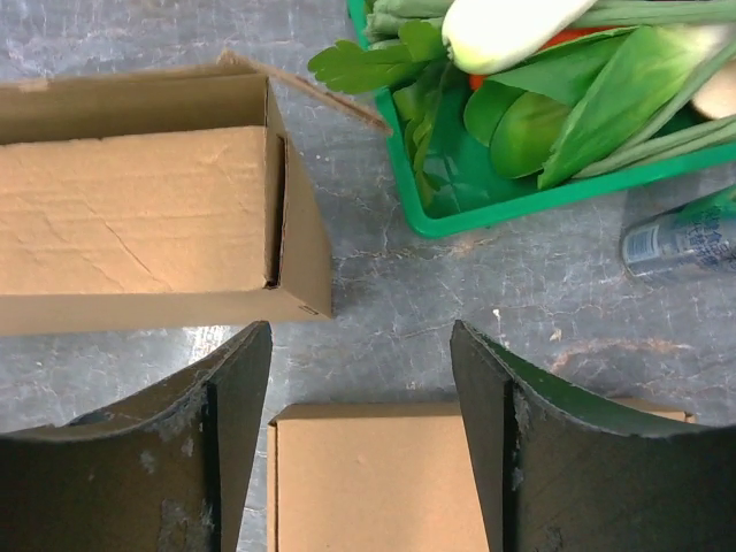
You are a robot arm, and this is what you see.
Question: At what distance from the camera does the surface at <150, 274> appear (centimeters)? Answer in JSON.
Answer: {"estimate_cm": 16.2}

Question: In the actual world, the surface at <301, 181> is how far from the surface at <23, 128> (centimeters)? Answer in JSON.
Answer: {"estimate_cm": 11.5}

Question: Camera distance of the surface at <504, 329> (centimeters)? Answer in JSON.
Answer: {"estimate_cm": 34.1}

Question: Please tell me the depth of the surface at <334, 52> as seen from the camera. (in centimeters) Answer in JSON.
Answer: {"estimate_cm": 23.3}

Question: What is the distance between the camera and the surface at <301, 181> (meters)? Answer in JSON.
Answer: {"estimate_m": 0.216}

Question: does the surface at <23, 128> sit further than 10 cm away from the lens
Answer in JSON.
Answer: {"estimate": true}

